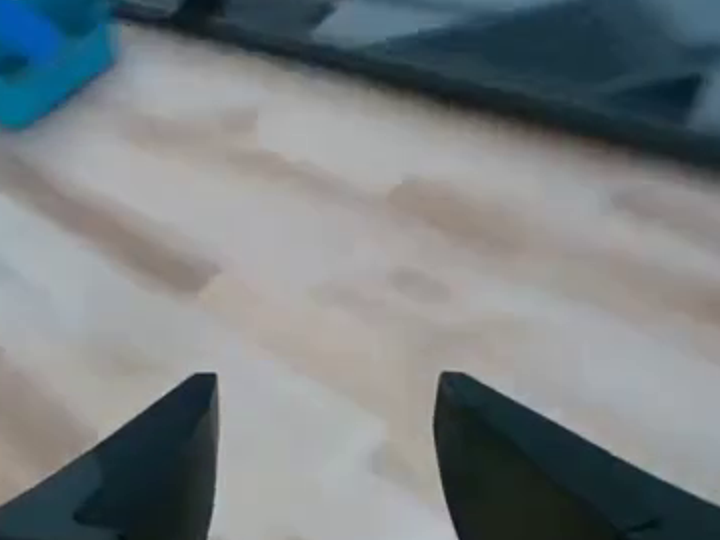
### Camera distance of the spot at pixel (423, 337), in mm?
Close to 354 mm.

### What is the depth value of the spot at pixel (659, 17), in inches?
Its depth is about 38.6 in.

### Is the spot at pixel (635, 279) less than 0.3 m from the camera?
No.

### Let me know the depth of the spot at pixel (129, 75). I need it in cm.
That's 58.9 cm.

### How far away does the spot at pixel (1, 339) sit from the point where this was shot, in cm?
Estimated at 39.6 cm.

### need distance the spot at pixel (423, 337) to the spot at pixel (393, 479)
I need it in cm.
Looks like 8.1 cm.

